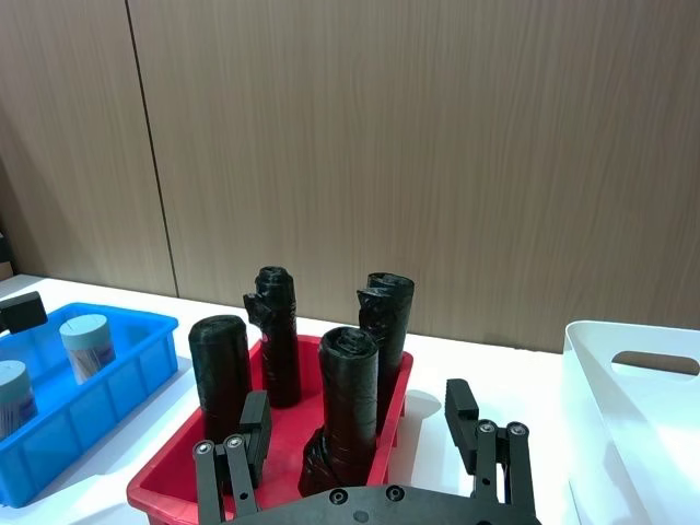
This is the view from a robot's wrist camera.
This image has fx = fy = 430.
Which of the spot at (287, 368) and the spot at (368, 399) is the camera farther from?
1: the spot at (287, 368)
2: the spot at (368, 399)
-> 1
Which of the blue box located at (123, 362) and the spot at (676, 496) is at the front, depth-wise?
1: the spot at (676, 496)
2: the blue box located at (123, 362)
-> 1
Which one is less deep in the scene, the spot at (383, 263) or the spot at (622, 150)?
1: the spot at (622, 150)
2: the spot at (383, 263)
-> 1
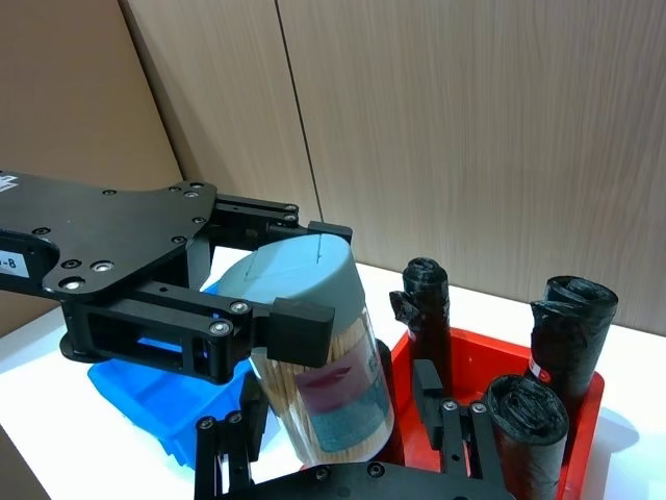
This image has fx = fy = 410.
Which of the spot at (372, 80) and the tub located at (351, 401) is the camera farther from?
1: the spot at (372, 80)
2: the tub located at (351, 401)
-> 1
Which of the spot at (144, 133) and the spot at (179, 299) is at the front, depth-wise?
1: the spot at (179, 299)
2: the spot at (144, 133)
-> 1
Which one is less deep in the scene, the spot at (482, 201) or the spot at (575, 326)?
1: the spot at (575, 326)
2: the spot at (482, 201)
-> 1
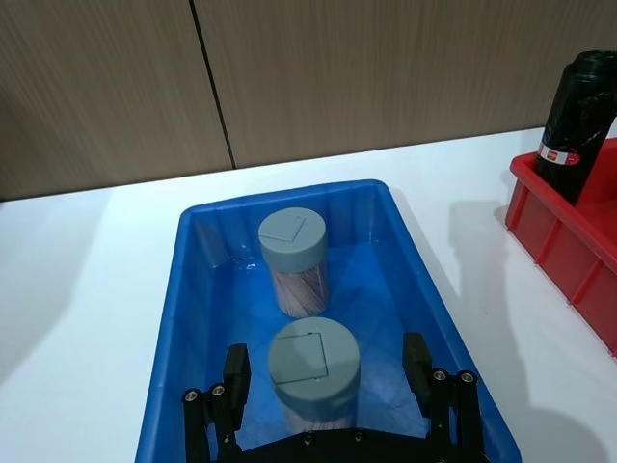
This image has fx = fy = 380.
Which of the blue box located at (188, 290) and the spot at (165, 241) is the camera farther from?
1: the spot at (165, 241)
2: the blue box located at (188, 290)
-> 1
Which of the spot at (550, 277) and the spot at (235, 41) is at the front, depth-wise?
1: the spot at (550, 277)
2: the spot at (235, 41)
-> 1
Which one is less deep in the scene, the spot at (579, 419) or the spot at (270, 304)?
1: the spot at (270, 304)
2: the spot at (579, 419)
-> 2
